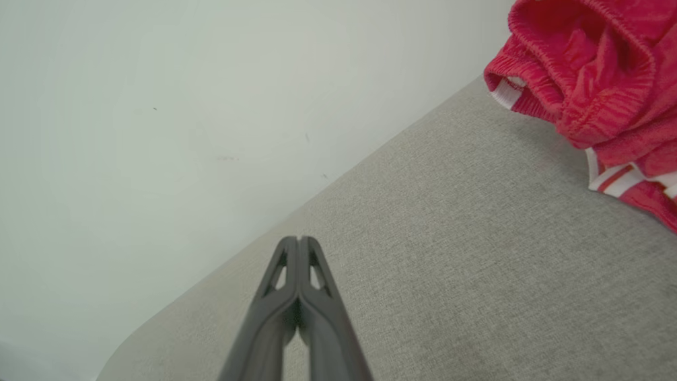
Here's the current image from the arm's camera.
- What's the range from the camera to the spot at pixel (x=616, y=118) in inches? Digits only.
= 5.5
- depth of the spot at pixel (x=63, y=54)
I need it in inches. Digits only.
= 14.3
- how far behind the spot at pixel (x=258, y=333), depth-wise, is the spot at pixel (x=460, y=246) in inches? Digits only.
= 6.4
- The spot at pixel (x=643, y=308) — depth in inches? Digits only.
= 5.7
- Which is the more faraway one, the spot at pixel (x=593, y=284) or the spot at pixel (x=501, y=233)?
= spot at pixel (x=501, y=233)
